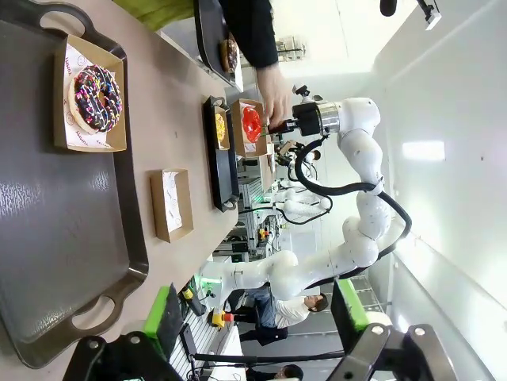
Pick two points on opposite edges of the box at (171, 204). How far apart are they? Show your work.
Physical span ~ 15.0 cm
Edges: (168, 170), (175, 239)
Span in the image = sqrt((175 - 168)**2 + (239 - 170)**2) = 69 px
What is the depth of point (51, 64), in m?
0.269
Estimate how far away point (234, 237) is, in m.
2.779
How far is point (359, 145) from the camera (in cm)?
72.5
